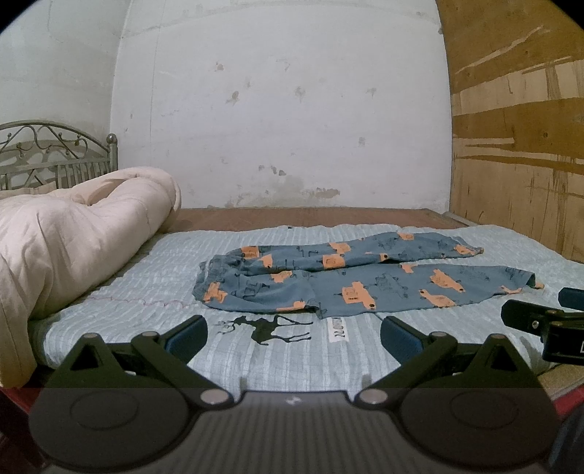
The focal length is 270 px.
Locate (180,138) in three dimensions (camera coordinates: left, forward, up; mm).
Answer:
(744, 1526, 729)

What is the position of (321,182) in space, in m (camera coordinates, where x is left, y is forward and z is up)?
(-0.152, 1.576, 0.410)

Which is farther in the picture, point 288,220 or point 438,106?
point 438,106

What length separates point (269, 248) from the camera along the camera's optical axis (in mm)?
628

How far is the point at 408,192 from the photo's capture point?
155.6 centimetres

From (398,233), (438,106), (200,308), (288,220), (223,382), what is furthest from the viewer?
(438,106)

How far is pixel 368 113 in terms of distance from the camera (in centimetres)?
143.3

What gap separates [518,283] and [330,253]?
15.61 inches

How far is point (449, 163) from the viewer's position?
1476mm

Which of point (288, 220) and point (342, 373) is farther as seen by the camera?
point (288, 220)

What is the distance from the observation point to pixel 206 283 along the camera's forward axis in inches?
16.12

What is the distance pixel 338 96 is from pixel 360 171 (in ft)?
1.594

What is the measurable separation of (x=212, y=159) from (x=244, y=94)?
454mm

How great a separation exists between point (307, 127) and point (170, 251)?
1.186 metres

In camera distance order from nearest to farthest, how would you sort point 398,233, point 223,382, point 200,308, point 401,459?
point 401,459 → point 223,382 → point 200,308 → point 398,233

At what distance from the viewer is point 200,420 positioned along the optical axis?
48 millimetres

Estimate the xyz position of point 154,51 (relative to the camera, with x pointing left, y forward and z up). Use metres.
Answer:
(0.994, 1.325, 1.413)

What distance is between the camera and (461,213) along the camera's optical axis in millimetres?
1396

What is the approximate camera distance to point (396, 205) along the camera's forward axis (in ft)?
5.200

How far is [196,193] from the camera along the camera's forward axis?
5.358 feet

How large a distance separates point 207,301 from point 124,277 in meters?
0.253

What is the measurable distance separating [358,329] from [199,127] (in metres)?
1.634
